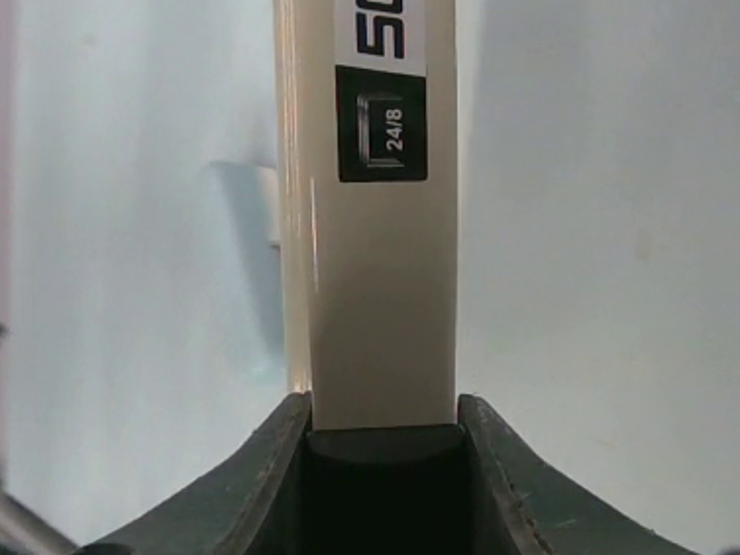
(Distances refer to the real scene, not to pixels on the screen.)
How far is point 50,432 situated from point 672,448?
1.457 feet

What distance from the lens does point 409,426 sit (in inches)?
4.93

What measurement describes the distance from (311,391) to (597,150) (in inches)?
6.61

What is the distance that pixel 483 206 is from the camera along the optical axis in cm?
28.7

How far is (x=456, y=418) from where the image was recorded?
0.127 meters

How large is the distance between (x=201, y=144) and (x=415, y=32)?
0.985ft

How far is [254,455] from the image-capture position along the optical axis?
0.108m

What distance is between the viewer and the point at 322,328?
0.122 metres

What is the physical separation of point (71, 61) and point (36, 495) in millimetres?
308

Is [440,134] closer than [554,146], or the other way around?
[440,134]

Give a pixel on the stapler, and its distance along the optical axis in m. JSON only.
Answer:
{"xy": [373, 148], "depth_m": 0.120}

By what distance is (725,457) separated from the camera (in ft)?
0.738

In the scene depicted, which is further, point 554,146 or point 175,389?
point 175,389

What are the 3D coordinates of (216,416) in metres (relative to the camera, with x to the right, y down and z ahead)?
(-0.081, 0.072, 0.396)

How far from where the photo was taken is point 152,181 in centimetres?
43.4

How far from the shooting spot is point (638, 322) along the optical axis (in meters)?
0.244

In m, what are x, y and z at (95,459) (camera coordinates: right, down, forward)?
(-0.179, 0.117, 0.492)

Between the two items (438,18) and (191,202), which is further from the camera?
(191,202)
